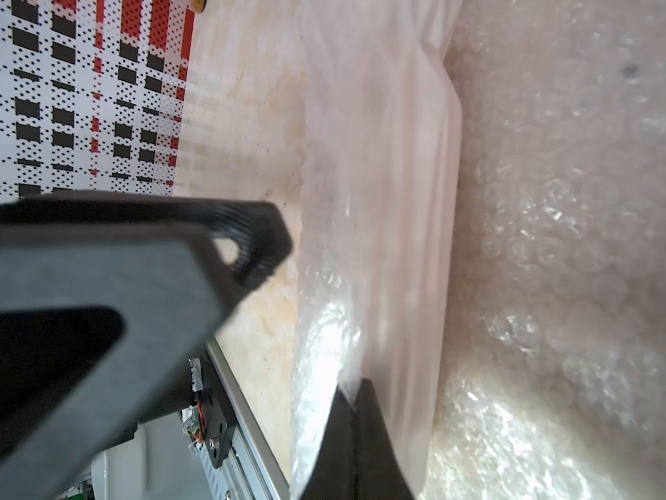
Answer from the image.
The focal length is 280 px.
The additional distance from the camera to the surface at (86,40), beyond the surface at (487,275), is 11.8in.
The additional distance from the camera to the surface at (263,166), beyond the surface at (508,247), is 6.1in.
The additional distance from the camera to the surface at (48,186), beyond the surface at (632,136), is 14.9in.
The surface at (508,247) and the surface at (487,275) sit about 0.6in from each other.
